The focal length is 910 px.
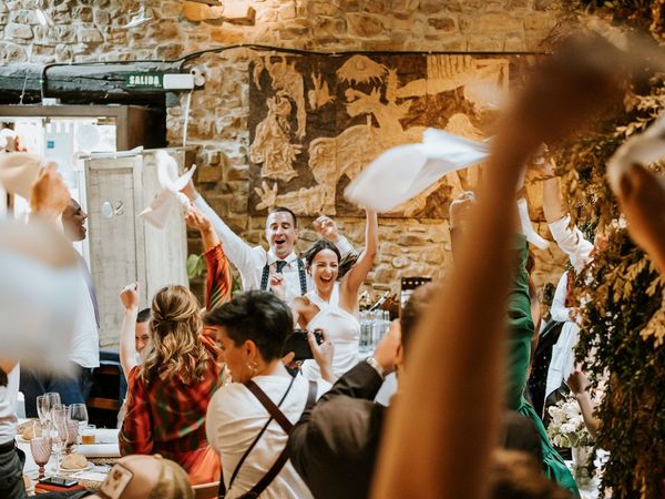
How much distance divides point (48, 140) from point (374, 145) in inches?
108

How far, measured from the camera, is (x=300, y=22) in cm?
774

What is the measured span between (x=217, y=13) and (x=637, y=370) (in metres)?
6.34

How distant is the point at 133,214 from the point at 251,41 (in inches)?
70.5

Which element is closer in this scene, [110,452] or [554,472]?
[554,472]

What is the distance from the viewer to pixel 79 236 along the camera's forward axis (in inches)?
220

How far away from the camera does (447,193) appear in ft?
24.8

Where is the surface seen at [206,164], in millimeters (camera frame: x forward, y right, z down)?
(7901, -1091, -736)

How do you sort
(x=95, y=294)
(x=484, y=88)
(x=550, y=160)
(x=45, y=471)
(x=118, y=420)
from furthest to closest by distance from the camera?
(x=95, y=294) > (x=118, y=420) > (x=45, y=471) > (x=550, y=160) > (x=484, y=88)

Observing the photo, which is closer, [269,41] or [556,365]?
[556,365]

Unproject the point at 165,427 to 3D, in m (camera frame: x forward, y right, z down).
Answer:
(3.29, -0.60, 0.64)

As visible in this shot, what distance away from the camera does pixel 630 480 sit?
2.20 meters

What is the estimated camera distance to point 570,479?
9.33ft

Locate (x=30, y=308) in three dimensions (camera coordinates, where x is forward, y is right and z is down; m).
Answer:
(0.58, -0.19, 0.04)

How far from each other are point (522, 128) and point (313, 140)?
23.3 ft

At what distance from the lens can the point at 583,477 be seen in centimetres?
323

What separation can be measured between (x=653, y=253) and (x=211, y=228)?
10.9 ft

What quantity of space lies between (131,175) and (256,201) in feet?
3.59

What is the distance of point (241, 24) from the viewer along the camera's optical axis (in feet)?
25.5

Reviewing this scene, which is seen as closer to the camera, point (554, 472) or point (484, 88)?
point (484, 88)

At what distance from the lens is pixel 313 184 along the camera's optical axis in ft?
25.2

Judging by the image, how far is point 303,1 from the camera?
7.76 m

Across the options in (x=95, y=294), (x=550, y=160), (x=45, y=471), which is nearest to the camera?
(x=550, y=160)
